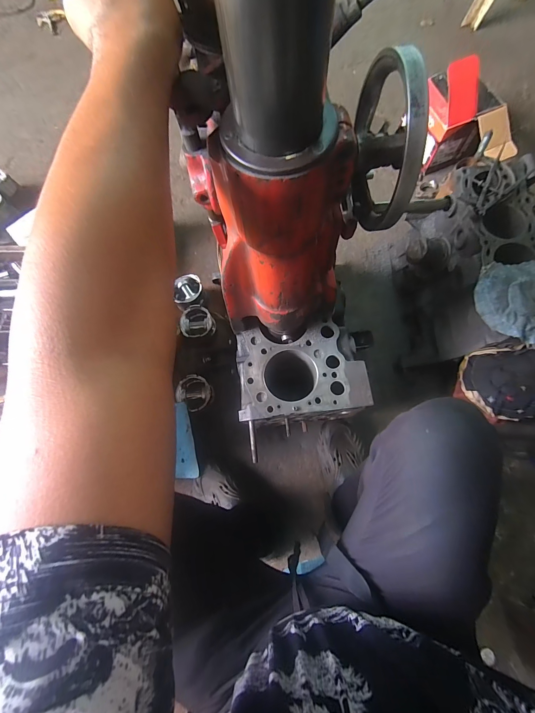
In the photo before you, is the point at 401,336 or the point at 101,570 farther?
the point at 401,336

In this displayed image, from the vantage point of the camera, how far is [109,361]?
0.14m

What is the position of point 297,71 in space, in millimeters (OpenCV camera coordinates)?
(18, -171, 178)

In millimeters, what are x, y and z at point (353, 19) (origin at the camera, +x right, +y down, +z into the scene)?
(62, -246, 218)

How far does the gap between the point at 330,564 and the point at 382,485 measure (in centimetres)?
16.5

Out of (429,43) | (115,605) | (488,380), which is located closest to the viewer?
(115,605)

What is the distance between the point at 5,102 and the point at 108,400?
5.838 feet

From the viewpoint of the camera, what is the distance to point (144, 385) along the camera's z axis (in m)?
0.15

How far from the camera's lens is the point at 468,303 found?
0.66 meters

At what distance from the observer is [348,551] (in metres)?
0.45

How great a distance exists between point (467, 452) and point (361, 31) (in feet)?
5.50

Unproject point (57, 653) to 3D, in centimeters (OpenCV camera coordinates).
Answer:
(-6.9, 9.8, 9.8)

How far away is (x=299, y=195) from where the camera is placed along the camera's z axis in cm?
22.9

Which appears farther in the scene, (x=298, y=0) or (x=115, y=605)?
(x=298, y=0)

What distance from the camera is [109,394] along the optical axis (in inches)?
5.36

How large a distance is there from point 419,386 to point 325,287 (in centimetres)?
50.8

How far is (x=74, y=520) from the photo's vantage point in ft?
0.37

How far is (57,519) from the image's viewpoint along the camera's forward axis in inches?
4.35

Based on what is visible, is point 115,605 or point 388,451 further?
point 388,451

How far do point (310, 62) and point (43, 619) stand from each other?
0.29 m

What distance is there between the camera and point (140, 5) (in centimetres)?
20.5

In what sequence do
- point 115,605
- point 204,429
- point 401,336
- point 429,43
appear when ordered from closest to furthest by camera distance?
point 115,605, point 204,429, point 401,336, point 429,43

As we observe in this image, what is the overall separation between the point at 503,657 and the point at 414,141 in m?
1.00
